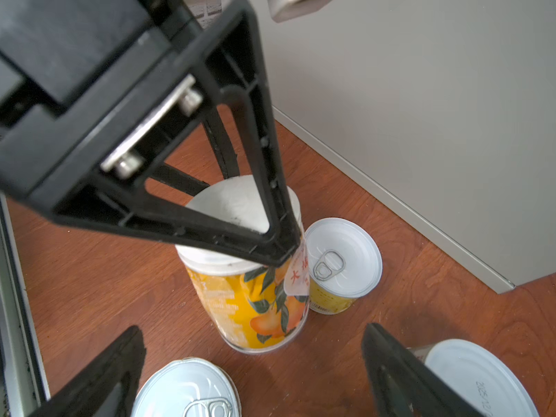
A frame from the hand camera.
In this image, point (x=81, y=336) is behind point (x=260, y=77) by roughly 16cm.
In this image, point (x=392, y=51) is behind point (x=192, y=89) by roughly 19cm.
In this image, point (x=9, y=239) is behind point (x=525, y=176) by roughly 3cm.
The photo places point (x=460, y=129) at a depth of 24cm.
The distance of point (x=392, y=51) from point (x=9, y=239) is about 48cm.
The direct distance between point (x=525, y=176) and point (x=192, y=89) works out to 28cm.
